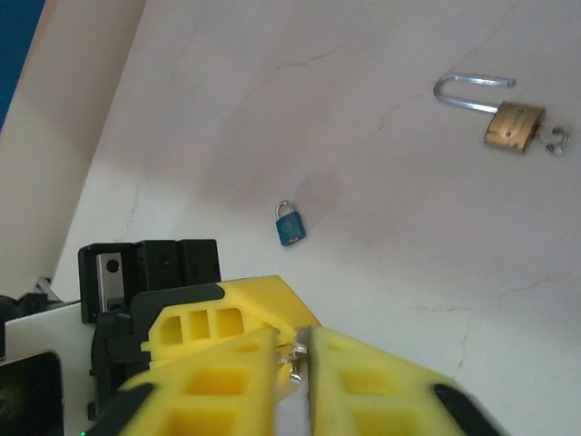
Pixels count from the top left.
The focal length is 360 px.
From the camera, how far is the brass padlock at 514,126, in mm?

228 mm

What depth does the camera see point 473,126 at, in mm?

256 mm

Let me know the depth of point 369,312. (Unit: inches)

10.7 in

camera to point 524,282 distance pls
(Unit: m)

0.217 m

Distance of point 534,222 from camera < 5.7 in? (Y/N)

N

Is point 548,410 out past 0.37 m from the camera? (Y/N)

N

